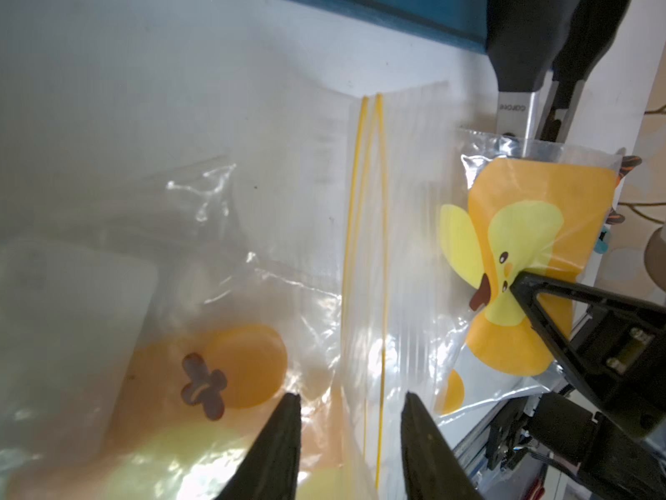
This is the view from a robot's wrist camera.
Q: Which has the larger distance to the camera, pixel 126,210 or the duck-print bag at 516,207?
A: duck-print bag at 516,207
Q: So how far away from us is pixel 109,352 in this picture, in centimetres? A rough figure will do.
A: 8
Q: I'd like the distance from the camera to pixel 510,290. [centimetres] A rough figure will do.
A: 18
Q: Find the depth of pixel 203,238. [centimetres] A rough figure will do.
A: 9
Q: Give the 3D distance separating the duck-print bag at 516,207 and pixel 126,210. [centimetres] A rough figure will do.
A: 18
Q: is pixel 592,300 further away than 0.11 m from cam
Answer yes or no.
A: yes
